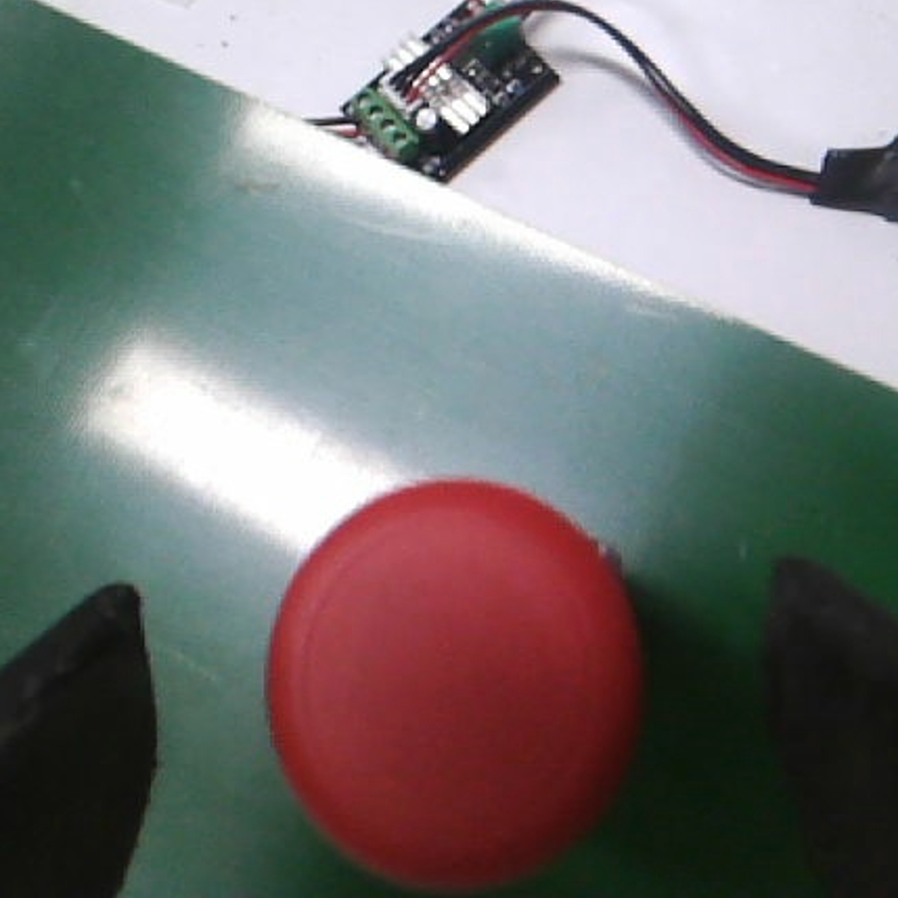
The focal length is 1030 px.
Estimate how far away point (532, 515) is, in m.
0.111
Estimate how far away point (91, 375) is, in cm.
19.4
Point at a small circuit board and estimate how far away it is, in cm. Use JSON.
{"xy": [453, 86], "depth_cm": 26.9}
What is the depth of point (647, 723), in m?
0.168
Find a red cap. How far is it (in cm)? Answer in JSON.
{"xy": [457, 679], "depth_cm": 10.4}
